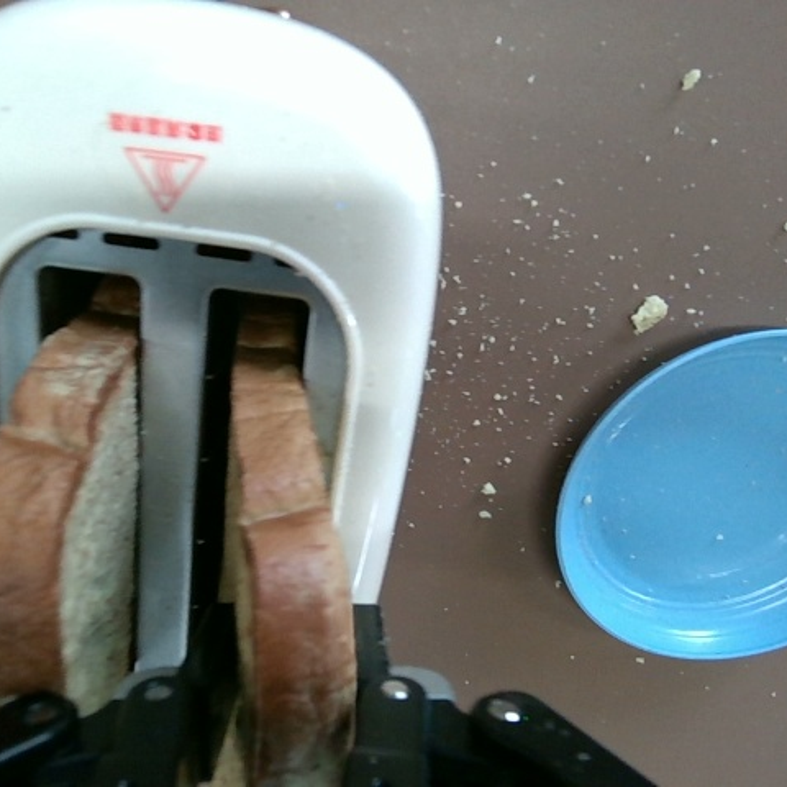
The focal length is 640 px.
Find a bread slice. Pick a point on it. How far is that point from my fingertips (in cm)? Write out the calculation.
Where the fingertips would meet: at (296, 640), depth: about 16.4 cm
Bread slice: at (43, 573), depth: about 11.1 cm
Forward = object depth - fingertip depth = 11.1 - 16.4 = -5.3 cm
Right of the fingertips: about -4.1 cm
Down from the fingertips: about -3.2 cm
Straight-line distance = sqrt(forward^2 + right^2 + down^2) = sqrt((-5.3)^2 + (-4.1)^2 + (-3.2)^2) = 7.4 cm
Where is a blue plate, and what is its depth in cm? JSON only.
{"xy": [707, 523], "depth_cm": 35.6}
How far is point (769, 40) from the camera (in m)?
0.272
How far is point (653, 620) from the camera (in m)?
0.369
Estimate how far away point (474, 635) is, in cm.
39.0
